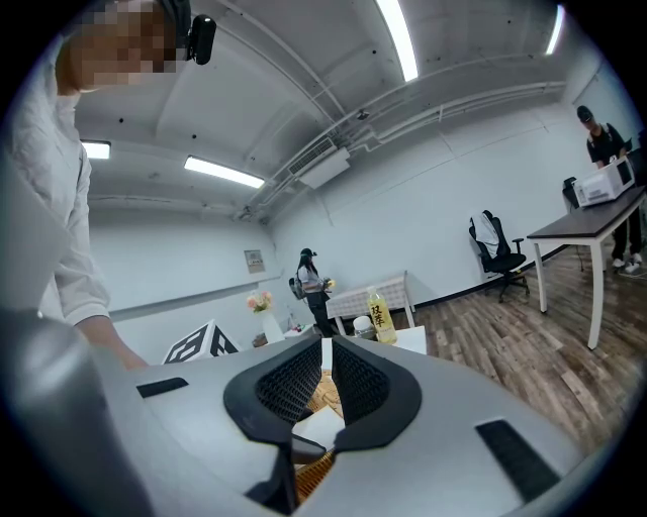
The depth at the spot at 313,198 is 9.9 feet.
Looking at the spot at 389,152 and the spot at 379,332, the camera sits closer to the spot at 379,332.
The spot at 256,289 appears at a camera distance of 9.9 feet.
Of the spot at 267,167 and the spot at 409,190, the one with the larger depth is the spot at 267,167.
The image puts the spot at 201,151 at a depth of 5.2 feet.
